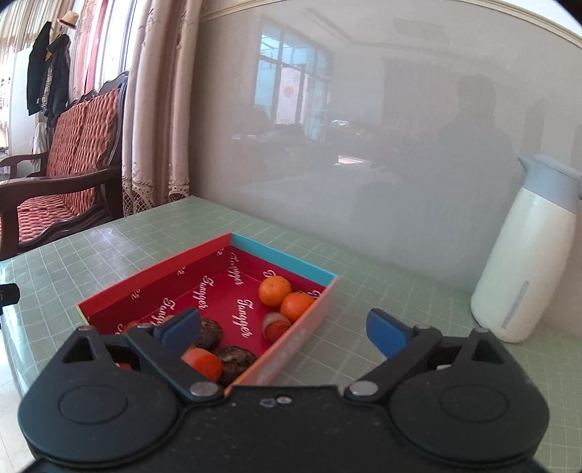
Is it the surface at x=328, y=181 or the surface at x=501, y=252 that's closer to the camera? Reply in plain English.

The surface at x=501, y=252 is in front.

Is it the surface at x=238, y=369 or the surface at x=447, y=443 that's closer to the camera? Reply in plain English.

The surface at x=447, y=443 is in front.

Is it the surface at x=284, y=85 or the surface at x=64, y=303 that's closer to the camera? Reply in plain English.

The surface at x=64, y=303 is in front.

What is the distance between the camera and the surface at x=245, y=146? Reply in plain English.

It's about 24.2 in away.

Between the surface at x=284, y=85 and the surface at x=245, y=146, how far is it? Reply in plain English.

Approximately 6.9 in.

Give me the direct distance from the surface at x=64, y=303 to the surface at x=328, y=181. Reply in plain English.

My estimate is 20.0 in.

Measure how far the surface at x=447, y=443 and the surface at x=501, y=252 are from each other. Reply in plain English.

It comes to 14.9 in.

